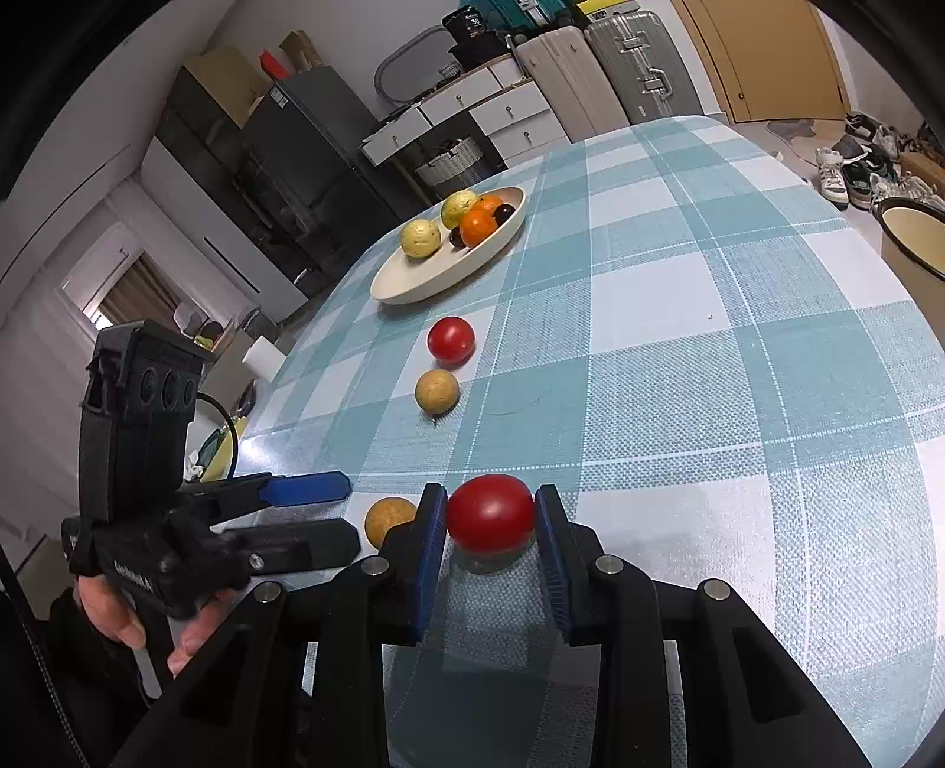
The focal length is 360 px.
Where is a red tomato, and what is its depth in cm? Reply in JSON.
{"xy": [490, 513], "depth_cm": 11.8}
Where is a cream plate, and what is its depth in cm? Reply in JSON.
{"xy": [460, 262], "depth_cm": 28.3}
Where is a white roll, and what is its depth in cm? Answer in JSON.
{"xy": [264, 358], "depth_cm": 64.8}
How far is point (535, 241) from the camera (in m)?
0.30
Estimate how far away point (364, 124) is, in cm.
165.7
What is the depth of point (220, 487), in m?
0.16
